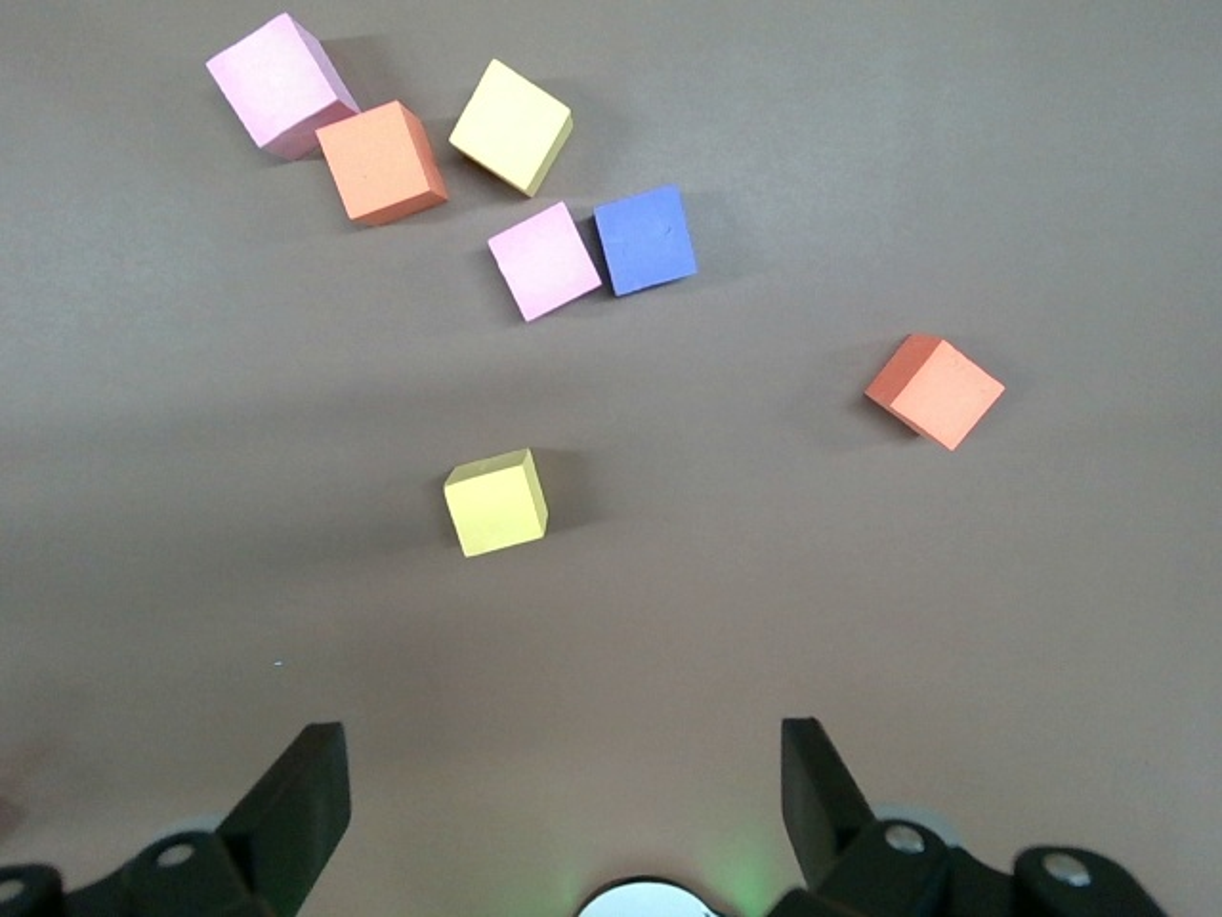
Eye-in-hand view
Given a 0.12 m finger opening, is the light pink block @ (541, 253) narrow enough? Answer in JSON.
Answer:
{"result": true}
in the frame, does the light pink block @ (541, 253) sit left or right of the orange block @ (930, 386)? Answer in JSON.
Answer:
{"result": "left"}
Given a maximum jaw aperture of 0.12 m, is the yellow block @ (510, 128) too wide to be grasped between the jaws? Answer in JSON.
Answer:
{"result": false}
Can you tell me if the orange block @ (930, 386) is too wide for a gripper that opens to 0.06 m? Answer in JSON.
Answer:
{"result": true}
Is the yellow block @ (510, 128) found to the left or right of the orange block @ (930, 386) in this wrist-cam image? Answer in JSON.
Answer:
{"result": "left"}
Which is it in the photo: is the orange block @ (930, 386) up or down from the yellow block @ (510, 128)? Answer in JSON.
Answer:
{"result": "down"}
